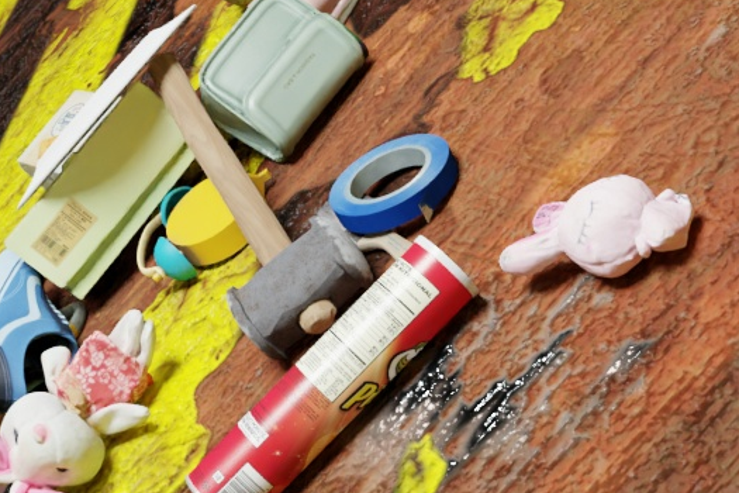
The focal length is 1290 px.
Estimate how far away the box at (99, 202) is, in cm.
113.1
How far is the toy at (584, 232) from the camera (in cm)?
75.5
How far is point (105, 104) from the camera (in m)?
1.155
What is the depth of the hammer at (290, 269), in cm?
99.3
